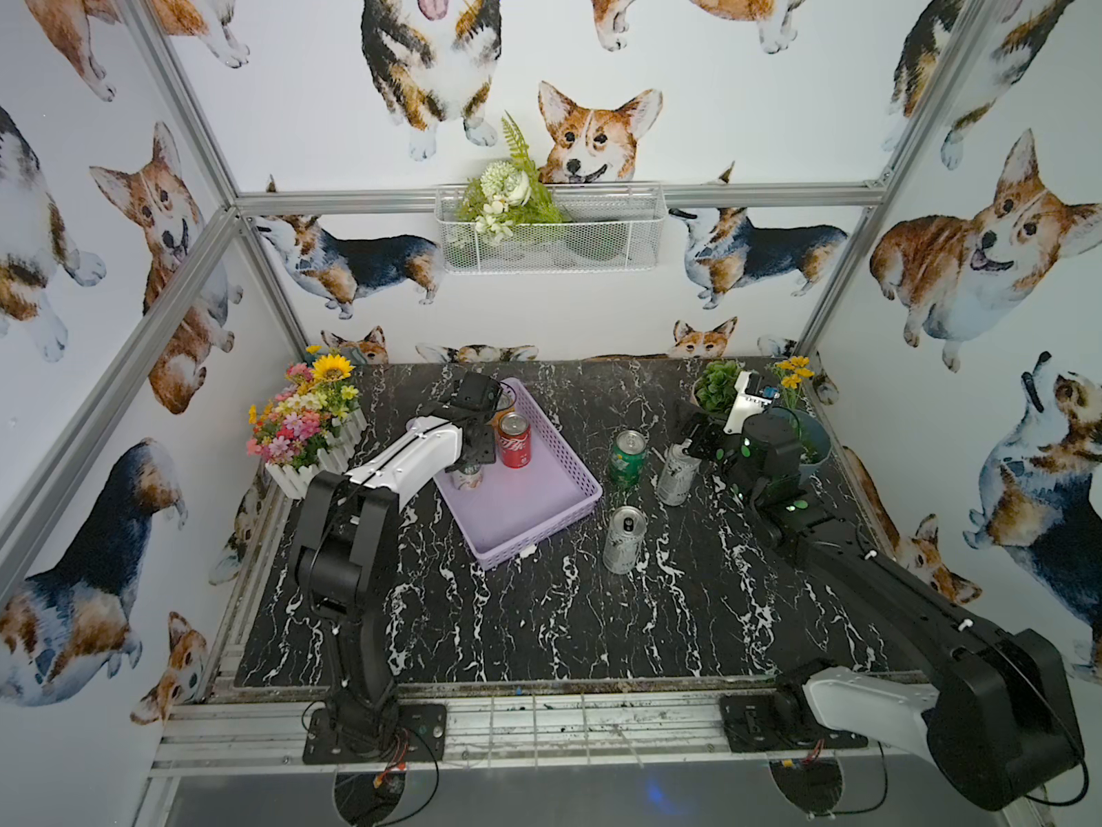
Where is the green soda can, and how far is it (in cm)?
(627, 461), 95.5 cm
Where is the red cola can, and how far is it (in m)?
(515, 428), 0.975 m
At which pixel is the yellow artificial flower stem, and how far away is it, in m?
(791, 371), 0.964 m
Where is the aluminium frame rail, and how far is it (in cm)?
(220, 739), 76.1 cm
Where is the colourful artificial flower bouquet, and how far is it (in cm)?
(292, 429), 89.3 cm
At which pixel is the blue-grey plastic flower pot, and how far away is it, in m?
(815, 442), 0.968 m
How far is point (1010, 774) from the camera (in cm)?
41.0
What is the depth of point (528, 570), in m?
0.914
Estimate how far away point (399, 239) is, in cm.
102.7
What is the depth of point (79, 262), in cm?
62.5
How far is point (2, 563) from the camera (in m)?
0.494
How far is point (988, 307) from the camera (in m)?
0.773
